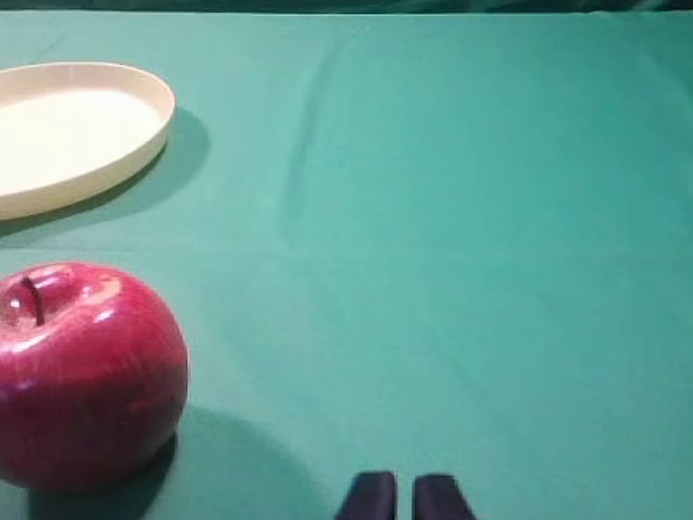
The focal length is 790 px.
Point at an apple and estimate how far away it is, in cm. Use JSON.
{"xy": [59, 372], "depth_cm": 24.3}
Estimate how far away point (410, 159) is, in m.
0.475
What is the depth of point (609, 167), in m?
0.462
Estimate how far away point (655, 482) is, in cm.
28.2
